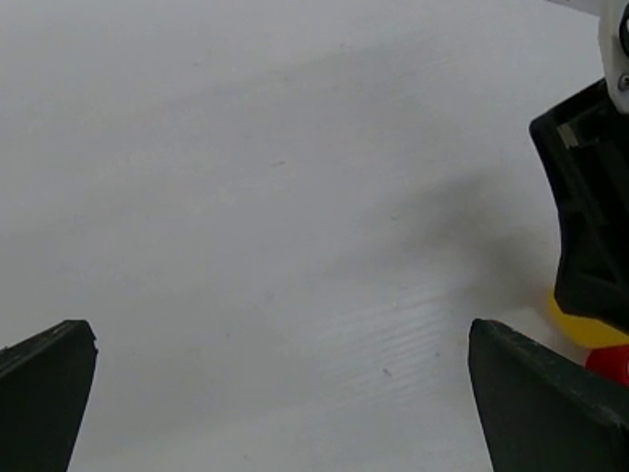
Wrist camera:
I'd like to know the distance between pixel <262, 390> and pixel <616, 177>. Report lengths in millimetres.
Approximately 213 millimetres.
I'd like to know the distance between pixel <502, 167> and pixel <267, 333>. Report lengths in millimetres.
Approximately 176 millimetres.
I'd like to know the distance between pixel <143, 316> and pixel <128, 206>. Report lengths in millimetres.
Approximately 75 millimetres.
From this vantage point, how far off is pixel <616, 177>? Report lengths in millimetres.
Estimated at 226 millimetres.
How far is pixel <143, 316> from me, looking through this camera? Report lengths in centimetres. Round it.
Depth: 37 centimetres.
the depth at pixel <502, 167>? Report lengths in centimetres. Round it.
39 centimetres or so.
